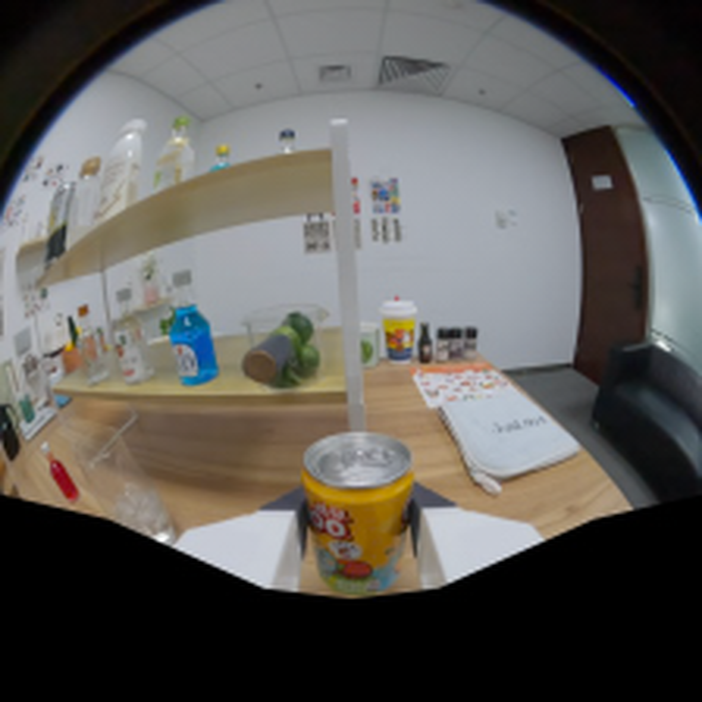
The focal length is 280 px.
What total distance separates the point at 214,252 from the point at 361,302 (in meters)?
1.22

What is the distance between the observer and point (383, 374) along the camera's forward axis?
61.2 centimetres

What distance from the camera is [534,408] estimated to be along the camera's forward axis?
15.09 inches

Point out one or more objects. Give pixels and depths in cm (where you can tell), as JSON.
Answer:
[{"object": "wooden shelf", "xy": [205, 205], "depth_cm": 19.4}, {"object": "dark sofa", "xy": [650, 408]}, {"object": "printed sheet", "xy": [459, 383], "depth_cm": 53.4}, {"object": "thin white pole", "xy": [346, 267], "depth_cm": 16.2}, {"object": "wooden counter", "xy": [236, 446], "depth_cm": 37.6}, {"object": "brown door", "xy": [603, 236]}]

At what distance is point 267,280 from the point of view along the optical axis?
6.338 ft

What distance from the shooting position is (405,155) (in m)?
1.64

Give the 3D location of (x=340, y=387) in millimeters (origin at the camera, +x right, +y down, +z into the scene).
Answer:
(-8, 25, 200)

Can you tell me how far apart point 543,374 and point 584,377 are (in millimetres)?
519

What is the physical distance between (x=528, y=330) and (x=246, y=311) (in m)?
2.41

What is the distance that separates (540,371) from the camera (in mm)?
2206

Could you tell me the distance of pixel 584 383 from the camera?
1.86 m

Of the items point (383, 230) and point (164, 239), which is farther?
point (383, 230)

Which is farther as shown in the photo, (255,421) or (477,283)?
(477,283)

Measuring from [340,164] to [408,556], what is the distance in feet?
1.04

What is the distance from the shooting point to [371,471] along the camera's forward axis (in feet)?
0.31

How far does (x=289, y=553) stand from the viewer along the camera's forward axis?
73 mm

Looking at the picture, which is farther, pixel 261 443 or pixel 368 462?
pixel 261 443

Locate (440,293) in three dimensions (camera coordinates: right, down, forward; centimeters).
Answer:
(68.0, -45.8, 198.3)
